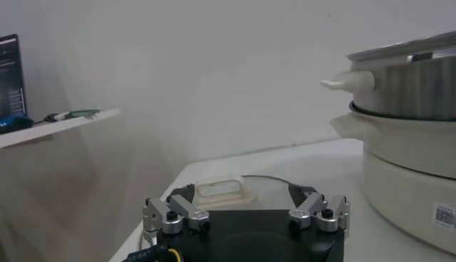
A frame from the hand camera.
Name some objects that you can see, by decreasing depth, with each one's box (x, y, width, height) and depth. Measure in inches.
computer monitor: [0, 35, 28, 83], 24.8 in
blue computer mouse: [0, 114, 34, 20], 18.0 in
white plastic handle: [330, 113, 50, 29], 11.4 in
white plastic handle: [321, 70, 54, 23], 10.2 in
white electric steamer pot: [321, 32, 135, 221], 8.8 in

